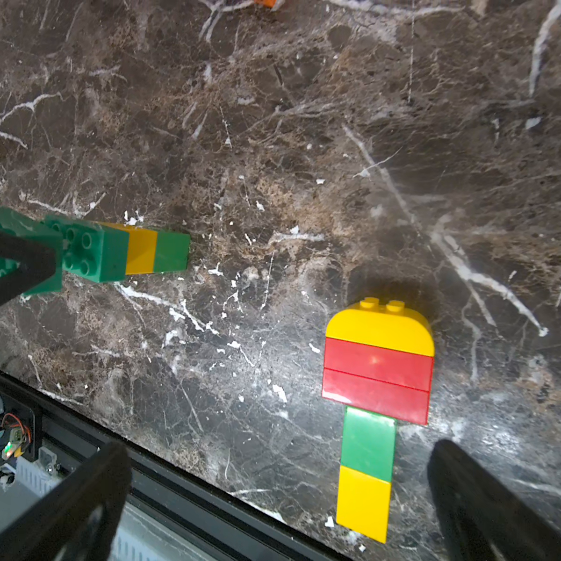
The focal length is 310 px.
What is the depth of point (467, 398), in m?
0.199
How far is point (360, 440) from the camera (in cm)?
19.8
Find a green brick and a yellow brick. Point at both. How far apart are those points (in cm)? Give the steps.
Green brick: at (369, 429), depth: about 19.5 cm
Yellow brick: at (363, 497), depth: about 19.9 cm
Gap in the image plane: about 4.3 cm
Depth gap = 19.9 - 19.5 = 0.4 cm
Distance = sqrt(gap in the image plane^2 + depth gap^2) = sqrt(4.3^2 + 0.4^2) = 4.3 cm
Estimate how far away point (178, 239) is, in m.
0.274
